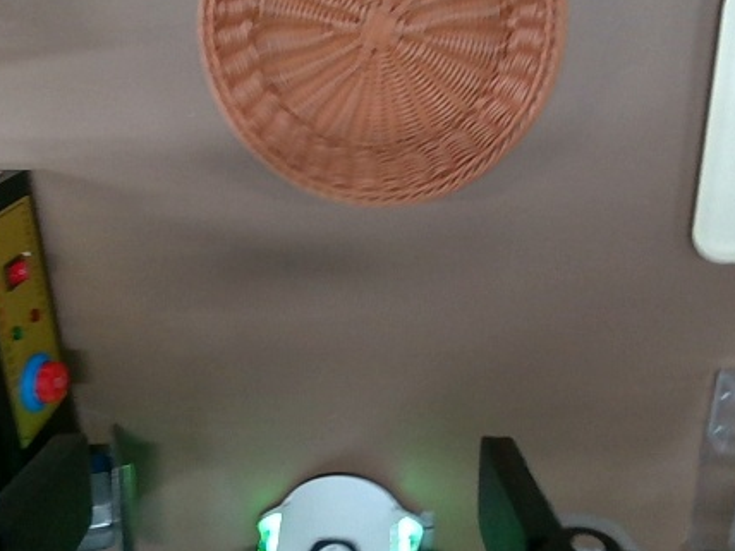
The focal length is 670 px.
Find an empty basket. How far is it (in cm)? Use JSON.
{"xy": [382, 12], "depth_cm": 57.4}
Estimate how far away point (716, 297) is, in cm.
65.4
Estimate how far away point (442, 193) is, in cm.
57.9
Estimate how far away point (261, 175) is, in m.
0.64
